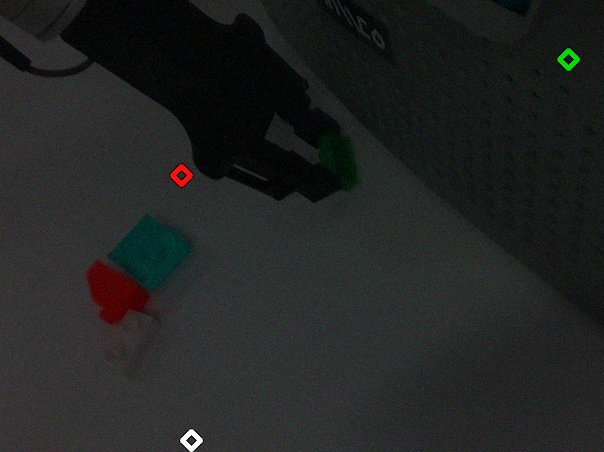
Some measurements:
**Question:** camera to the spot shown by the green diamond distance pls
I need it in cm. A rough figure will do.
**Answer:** The depth of the spot shown by the green diamond is 19 centimetres.

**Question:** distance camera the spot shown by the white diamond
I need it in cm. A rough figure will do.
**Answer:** Relative to the camera, the spot shown by the white diamond sits at a depth of 33 centimetres.

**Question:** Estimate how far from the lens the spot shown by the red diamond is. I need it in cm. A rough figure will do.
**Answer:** The spot shown by the red diamond sits 41 centimetres from the camera.

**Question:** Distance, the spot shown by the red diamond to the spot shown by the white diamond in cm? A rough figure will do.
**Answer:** The real-world distance between the spot shown by the red diamond and the spot shown by the white diamond is approximately 15 centimetres.

